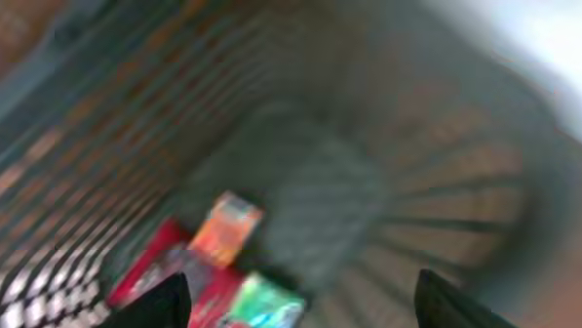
The grey basket at [431, 195] within 60 centimetres of the fingers' ends? (Y/N)
Answer:
Y
